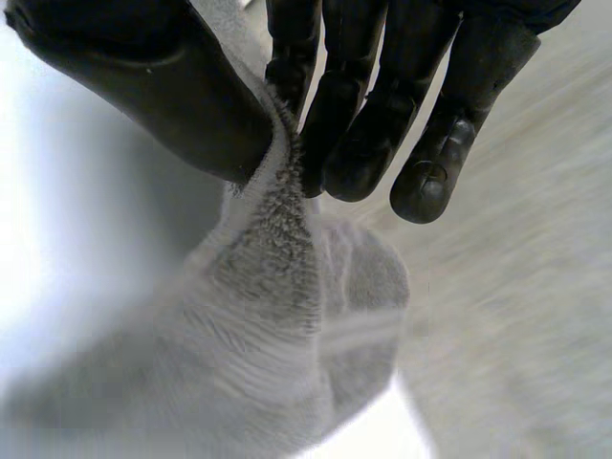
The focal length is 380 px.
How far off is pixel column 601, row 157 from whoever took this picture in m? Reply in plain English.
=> Somewhere near 0.487 m.
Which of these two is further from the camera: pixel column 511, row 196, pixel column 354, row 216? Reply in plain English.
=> It's pixel column 354, row 216.
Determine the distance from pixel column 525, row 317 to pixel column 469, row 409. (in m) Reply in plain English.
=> I'd say 0.155 m.
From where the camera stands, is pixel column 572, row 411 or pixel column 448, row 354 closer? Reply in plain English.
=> Pixel column 572, row 411.
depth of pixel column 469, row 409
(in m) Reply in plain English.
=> Roughly 0.539 m from the viewpoint.
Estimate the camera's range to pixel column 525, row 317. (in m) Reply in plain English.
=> I'd estimate 0.514 m.
